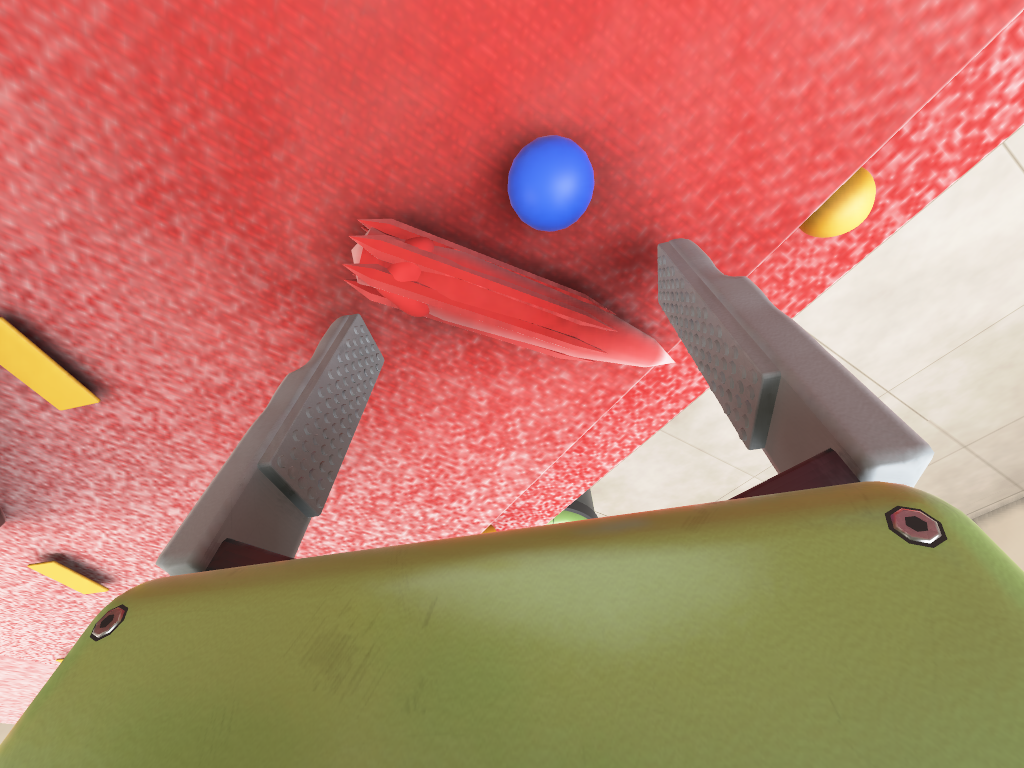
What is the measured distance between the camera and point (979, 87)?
0.164 m

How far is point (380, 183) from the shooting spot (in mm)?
131

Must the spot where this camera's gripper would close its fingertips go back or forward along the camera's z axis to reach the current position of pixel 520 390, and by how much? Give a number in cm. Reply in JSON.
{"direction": "forward", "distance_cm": 4.3}

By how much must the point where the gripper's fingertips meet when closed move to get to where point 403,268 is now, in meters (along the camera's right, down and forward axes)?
(-0.032, -0.008, -0.020)

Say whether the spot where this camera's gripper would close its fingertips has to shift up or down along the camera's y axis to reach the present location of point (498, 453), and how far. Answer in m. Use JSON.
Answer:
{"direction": "down", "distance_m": 0.064}

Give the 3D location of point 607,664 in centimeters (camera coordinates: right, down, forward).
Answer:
(0.9, 2.5, 3.6)

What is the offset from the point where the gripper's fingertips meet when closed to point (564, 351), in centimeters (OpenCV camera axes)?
(2.1, 1.5, 0.4)

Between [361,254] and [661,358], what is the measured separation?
4.49 inches

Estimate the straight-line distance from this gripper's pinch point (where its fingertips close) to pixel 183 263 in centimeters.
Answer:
12.1

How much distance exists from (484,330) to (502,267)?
22 mm

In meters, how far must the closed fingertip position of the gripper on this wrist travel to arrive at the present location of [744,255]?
0.089

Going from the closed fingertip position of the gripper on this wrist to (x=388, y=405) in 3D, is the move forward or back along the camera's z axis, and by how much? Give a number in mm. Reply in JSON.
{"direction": "forward", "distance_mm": 49}

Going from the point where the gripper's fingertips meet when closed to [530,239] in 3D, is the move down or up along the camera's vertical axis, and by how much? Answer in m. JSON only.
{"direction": "up", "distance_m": 0.024}

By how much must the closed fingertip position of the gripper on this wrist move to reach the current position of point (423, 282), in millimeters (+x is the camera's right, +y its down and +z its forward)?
(-26, -5, -17)

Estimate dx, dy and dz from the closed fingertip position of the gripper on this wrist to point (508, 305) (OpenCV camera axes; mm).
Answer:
(0, 1, -10)

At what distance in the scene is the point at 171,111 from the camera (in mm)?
119

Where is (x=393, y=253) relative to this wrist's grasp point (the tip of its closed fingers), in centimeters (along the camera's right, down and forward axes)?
(-3.4, -1.2, -2.2)

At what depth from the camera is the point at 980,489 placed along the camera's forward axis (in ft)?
4.736

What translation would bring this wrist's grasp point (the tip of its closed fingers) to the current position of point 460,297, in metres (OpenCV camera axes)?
(-0.015, -0.001, -0.014)

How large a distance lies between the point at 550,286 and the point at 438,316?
40 mm
